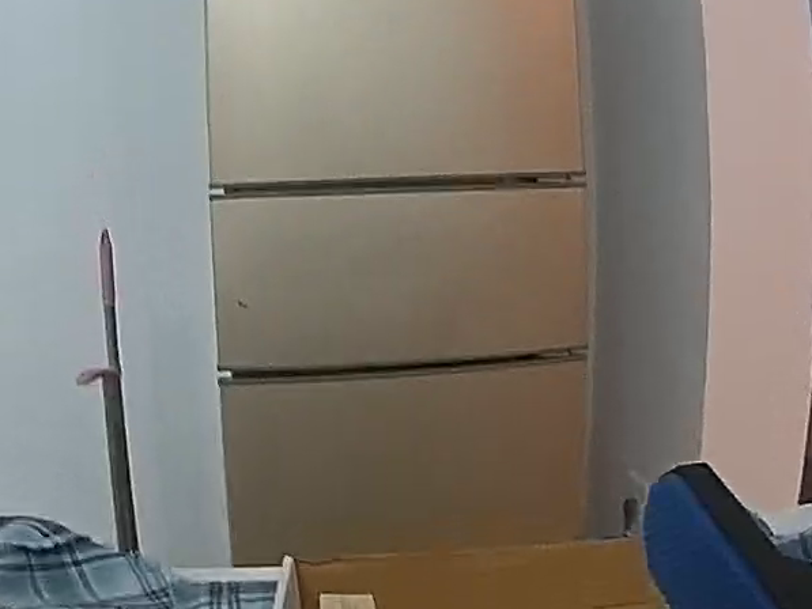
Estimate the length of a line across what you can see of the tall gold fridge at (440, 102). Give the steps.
Actual size ≈ 51.6 cm
Edges: (209, 113), (578, 96)
Apparent size = sqrt((578 - 209)^2 + (113 - 96)^2) = 369 px
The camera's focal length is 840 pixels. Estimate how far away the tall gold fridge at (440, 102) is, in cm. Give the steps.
Distance = focal length * actual size / apparent size = 840 * 51.6 / 369 = 117.5 cm
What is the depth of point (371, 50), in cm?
111.0
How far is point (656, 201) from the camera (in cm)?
142.6
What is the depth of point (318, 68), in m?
1.11
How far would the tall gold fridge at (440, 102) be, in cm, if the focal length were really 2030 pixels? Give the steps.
Distance = focal length * actual size / apparent size = 2030 * 51.6 / 369 = 283.9 cm
